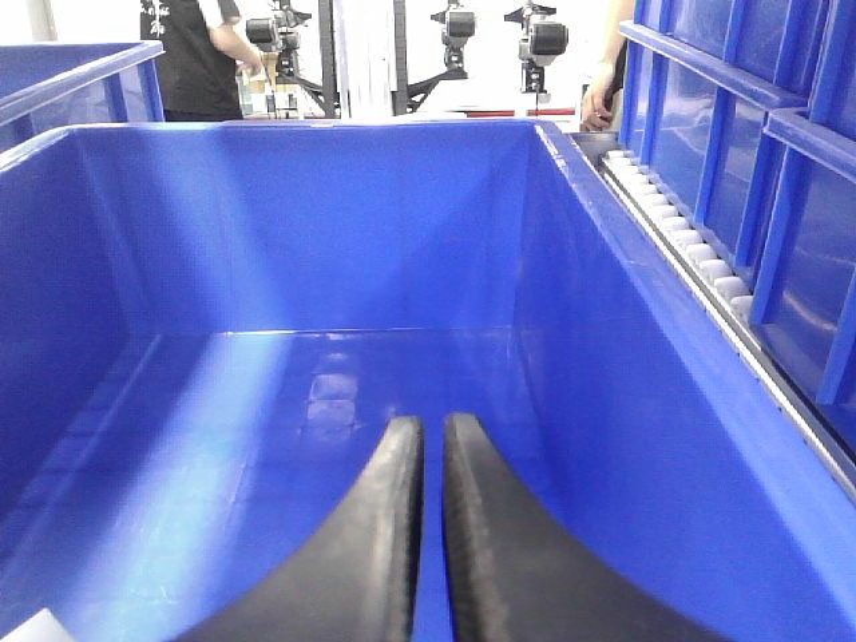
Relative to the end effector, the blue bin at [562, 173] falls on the right.
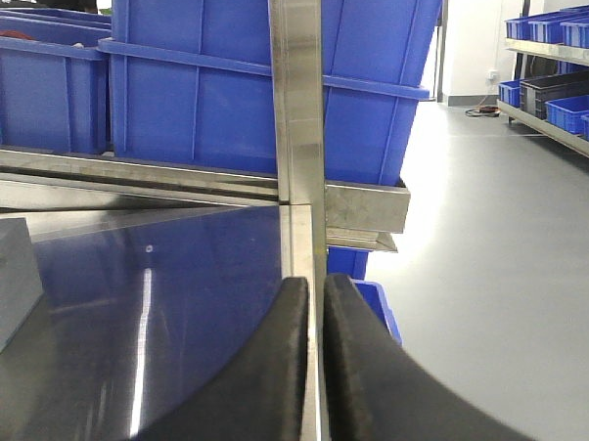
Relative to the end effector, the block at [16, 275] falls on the left.
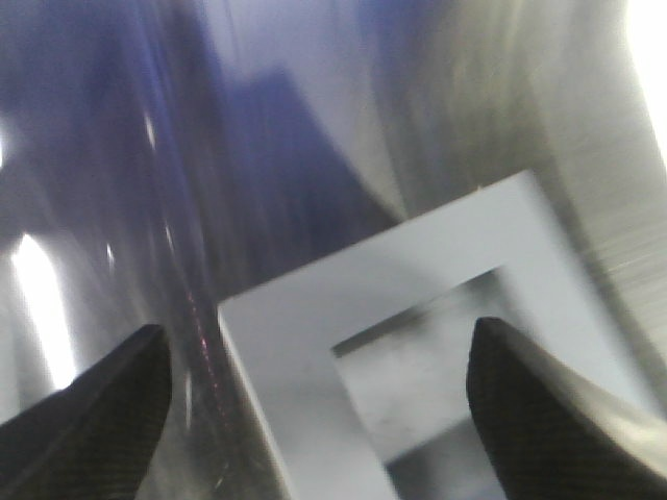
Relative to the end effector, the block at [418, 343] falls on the right.
